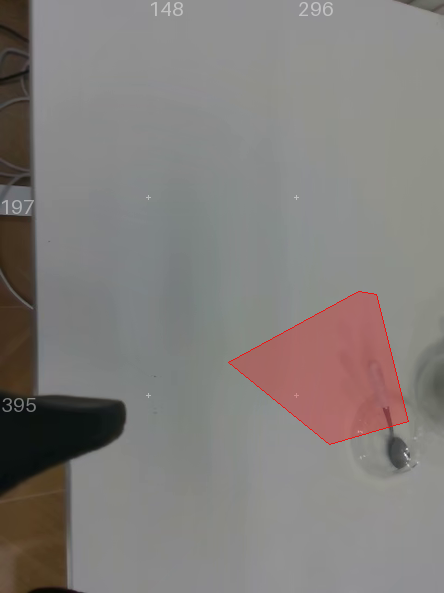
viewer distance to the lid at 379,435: 23.6 inches
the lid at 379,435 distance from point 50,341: 13.9 inches
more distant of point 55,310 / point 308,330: point 308,330
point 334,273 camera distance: 22.6 inches
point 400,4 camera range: 23.9 inches
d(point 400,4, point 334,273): 11.7 inches
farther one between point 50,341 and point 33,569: point 33,569
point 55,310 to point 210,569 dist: 10.7 inches
